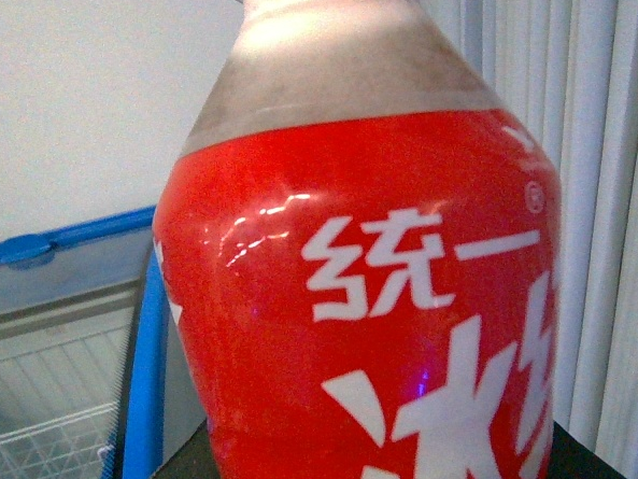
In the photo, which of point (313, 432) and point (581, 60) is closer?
point (313, 432)

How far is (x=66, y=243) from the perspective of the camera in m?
0.78

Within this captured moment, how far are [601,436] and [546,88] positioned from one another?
0.35m

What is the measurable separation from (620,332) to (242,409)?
16.45 inches

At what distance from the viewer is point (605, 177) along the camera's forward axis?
1.132 ft

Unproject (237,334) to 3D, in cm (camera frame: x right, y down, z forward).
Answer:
(-1.2, 1.4, 6.4)

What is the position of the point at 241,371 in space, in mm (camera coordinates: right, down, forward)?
(-12, 20, 65)

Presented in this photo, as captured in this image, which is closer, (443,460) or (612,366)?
(443,460)

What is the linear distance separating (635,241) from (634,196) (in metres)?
0.04

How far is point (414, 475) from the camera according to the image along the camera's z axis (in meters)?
0.06

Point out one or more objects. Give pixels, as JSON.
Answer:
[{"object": "drink", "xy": [359, 311]}]

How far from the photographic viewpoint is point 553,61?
0.37 m

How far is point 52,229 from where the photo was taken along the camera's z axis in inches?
31.14

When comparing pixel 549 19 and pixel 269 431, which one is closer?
pixel 269 431

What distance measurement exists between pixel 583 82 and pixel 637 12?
0.06 metres

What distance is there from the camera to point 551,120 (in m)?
0.39

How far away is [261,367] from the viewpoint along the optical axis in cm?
6.4

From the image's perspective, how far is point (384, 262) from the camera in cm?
5.9
